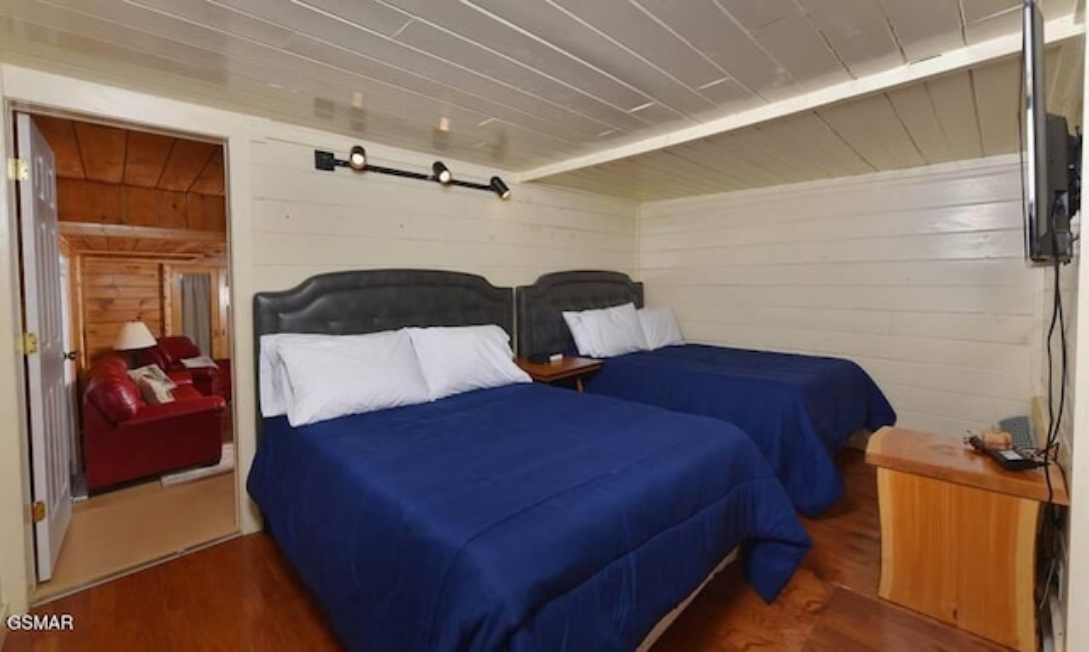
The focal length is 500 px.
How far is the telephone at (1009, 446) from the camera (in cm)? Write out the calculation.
Edge pixels: (965, 442), (1029, 419)
True span across the view ≈ 26.5 cm
Span in pixels = sqrt((1029 - 965)^2 + (442 - 419)^2) = 68 px
Distance = focal length * true span / span in pixels = 500 * 26.5 / 68 = 194.9 cm
